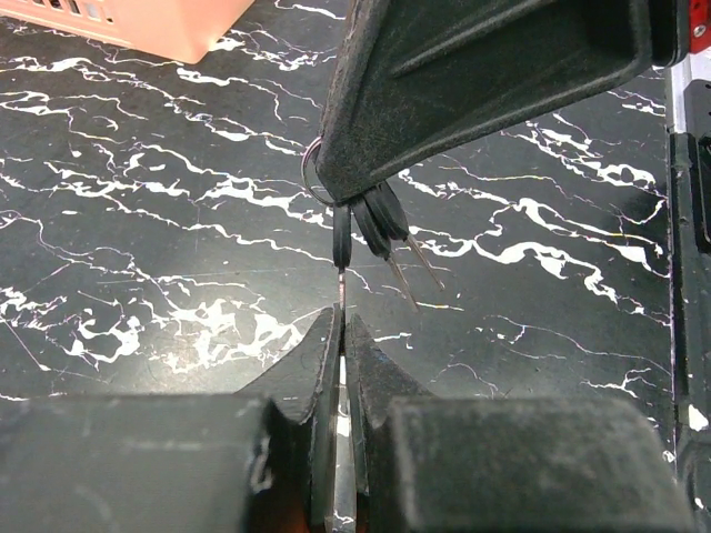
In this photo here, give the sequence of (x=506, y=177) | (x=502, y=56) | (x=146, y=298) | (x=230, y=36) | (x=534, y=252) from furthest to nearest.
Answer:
1. (x=230, y=36)
2. (x=506, y=177)
3. (x=534, y=252)
4. (x=146, y=298)
5. (x=502, y=56)

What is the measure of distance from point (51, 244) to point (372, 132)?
27.8 centimetres

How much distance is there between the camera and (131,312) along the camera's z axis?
0.885 ft

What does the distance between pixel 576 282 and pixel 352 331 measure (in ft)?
0.736

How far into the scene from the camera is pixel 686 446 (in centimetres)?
23.7

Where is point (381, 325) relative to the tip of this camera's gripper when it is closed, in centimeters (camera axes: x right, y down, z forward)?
(2.3, 1.6, 12.1)

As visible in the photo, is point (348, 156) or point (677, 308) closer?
point (348, 156)

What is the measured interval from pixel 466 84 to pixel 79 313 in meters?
0.265

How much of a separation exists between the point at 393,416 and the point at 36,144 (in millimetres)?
412

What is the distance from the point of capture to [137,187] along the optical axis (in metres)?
0.322

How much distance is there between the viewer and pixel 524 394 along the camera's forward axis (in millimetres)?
250

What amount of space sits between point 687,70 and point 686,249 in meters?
0.220

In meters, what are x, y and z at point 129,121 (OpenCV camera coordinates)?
(-0.180, -0.123, 0.357)

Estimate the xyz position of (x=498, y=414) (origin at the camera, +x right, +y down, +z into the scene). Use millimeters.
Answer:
(11, 11, 33)

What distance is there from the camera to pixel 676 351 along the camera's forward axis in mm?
266

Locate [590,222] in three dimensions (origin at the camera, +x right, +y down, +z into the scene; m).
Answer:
(0.178, -0.034, 0.317)

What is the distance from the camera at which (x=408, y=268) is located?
0.958 ft

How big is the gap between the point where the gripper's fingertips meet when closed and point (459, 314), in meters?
0.145

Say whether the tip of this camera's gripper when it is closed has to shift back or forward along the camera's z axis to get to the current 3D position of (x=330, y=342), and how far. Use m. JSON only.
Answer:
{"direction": "back", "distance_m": 0.036}

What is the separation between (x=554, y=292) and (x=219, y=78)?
330 millimetres

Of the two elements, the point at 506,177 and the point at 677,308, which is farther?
the point at 506,177

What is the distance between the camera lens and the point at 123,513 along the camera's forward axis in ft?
0.093

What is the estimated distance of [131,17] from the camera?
379 mm

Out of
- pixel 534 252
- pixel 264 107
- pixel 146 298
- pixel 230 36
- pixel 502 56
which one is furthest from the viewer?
pixel 230 36

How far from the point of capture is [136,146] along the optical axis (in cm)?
34.3

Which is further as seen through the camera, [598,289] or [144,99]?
[144,99]

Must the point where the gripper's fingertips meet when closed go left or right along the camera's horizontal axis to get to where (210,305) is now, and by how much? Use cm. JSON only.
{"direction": "left", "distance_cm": 8.4}
